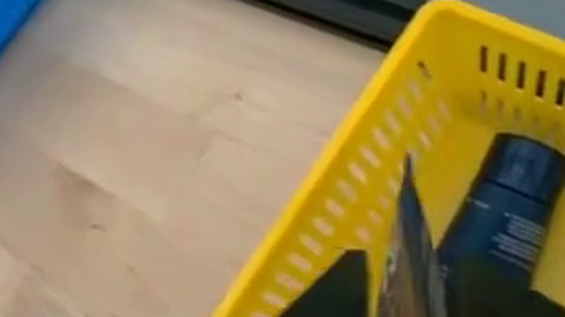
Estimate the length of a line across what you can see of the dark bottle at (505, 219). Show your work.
Actual span ≈ 2.8 cm
Edges: (464, 205), (546, 233)
Apparent span = √((546 - 464)² + (233 - 205)²) = 87 px
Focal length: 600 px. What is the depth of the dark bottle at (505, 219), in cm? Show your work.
Depth = focal length · actual span / apparent span = 600 · 2.8 / 87 = 19.3 cm
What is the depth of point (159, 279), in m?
0.26
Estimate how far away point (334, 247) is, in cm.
20.5
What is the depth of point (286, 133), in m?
0.26
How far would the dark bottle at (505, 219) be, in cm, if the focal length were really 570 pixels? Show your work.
Depth = focal length · actual span / apparent span = 570 · 2.8 / 87 = 18.3 cm
